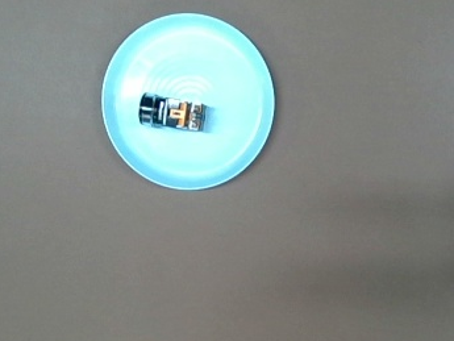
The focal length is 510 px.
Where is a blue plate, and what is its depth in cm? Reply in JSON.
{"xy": [190, 57], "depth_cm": 55.0}
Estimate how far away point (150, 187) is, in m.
0.58
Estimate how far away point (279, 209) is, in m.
0.58
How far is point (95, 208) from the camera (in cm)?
58.3
